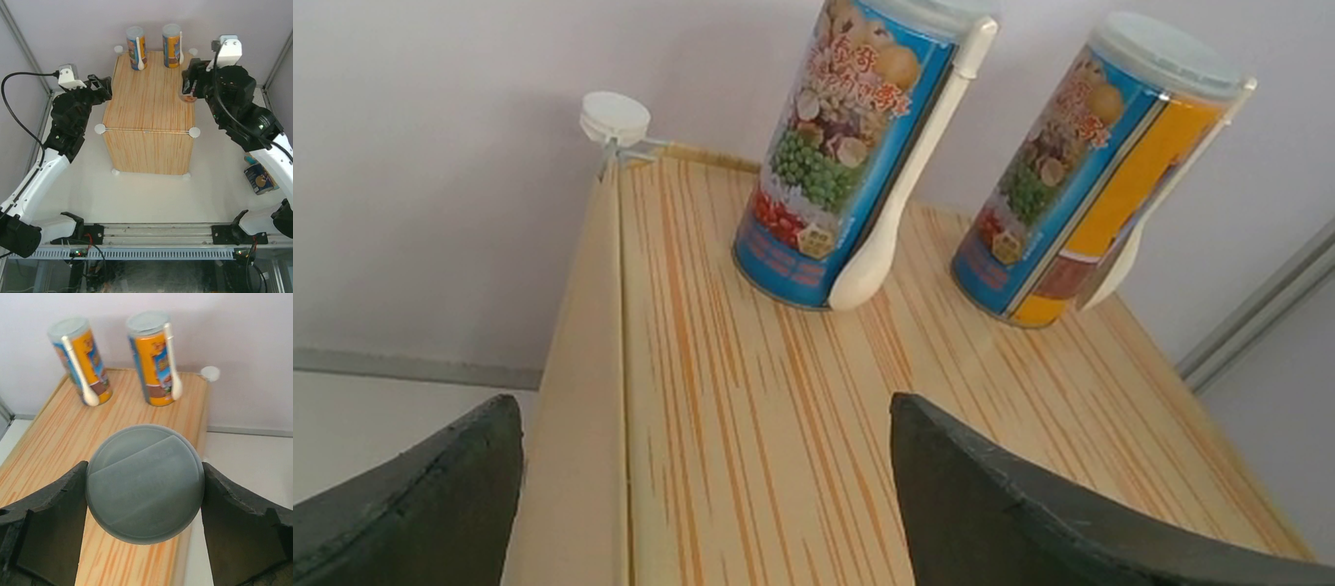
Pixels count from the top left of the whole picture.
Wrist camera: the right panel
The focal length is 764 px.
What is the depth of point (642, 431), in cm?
26.1
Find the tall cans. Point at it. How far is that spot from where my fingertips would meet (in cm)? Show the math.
Where the fingertips would meet: pixel (703, 416), depth ≈ 14.9 cm
Tall cans: pixel (860, 134), depth ≈ 29.4 cm
Forward = object depth − fingertip depth = 29.4 − 14.9 = 14.5 cm
Right of the fingertips ≈ 5.8 cm
Down from the fingertips ≈ -9.0 cm
Total distance = √(forward² + right² + down²) = √(14.5² + 5.8² + (-9.0)²) = 18.0 cm
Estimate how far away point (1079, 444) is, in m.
0.338
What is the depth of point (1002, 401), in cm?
34.5
